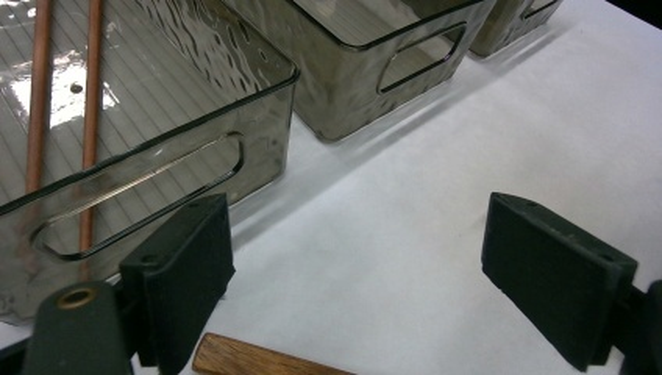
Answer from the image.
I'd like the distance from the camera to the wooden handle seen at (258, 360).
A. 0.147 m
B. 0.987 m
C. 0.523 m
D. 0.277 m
A.

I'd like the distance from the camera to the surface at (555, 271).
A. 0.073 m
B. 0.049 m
A.

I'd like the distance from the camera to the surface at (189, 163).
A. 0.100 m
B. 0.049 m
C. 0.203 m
C.

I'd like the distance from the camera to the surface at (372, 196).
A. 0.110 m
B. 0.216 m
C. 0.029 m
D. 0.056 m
B.

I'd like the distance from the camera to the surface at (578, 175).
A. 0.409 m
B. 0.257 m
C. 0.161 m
B.

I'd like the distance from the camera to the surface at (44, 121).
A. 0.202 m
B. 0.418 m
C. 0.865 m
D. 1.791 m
A.

